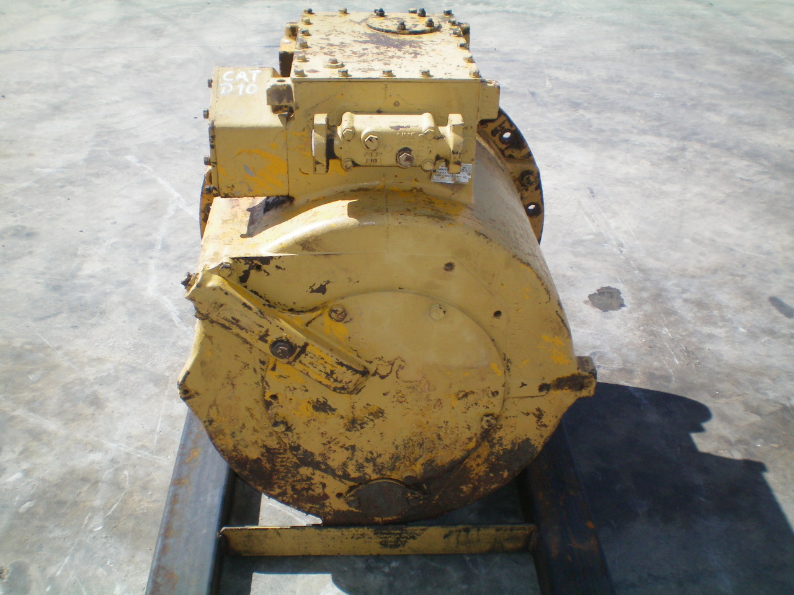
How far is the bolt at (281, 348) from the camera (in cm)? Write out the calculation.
Edge pixels: (269, 349), (296, 349)
True size ≈ 4.9 cm
Size in pixels = 296 - 269 = 27 px
Focal length ≈ 870 px
Distance from the camera = focal length · true size / size in pixels = 870 · 4.9 / 27 = 157.9 cm
